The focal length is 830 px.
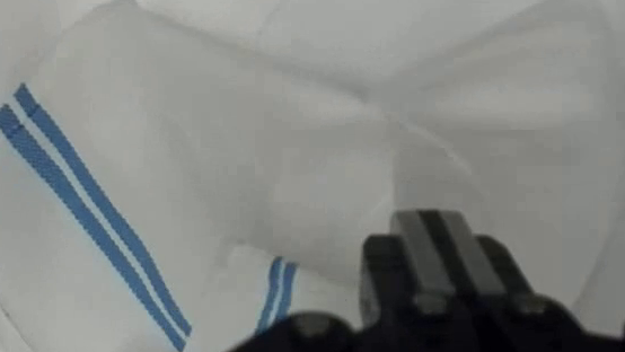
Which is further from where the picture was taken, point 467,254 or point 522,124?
point 522,124

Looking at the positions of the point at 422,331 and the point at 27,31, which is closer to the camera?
the point at 422,331

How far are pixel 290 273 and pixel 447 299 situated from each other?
0.730 feet

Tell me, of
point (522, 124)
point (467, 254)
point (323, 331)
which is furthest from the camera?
point (522, 124)

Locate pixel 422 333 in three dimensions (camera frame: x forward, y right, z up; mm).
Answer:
(124, 16, -23)

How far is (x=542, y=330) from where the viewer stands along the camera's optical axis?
12.5cm

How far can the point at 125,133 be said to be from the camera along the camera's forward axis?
368 millimetres

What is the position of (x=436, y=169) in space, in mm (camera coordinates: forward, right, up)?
(344, 51, 3)

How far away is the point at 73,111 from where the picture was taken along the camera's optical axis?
369mm

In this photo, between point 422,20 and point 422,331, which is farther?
point 422,20

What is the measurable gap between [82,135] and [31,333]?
0.311 ft

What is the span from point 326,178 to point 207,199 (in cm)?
5.5

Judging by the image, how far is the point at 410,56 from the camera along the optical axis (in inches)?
14.57

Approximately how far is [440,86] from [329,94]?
47mm

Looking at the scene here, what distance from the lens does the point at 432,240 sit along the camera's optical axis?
156 mm

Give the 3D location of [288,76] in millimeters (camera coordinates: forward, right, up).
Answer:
(364, -11, 44)

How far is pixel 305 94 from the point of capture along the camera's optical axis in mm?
361

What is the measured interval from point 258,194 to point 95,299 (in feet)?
0.298

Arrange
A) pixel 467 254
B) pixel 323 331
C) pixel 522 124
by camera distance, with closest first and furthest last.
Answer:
pixel 323 331 → pixel 467 254 → pixel 522 124

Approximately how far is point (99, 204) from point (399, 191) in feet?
0.445

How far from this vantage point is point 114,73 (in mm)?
366

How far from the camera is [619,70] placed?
36.5cm

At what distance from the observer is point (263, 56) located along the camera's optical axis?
370 mm
